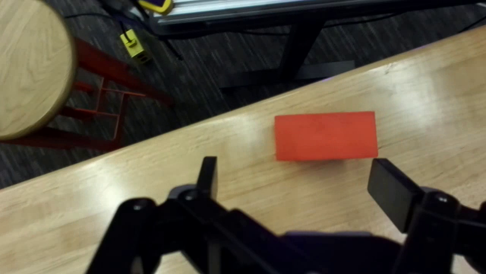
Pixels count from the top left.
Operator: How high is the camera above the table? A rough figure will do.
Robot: 27 centimetres.
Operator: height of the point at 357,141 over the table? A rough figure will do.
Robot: 4 centimetres.
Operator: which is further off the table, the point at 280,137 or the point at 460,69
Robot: The point at 280,137.
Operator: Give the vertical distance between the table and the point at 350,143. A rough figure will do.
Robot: 4 centimetres.
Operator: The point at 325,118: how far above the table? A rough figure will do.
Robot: 4 centimetres.
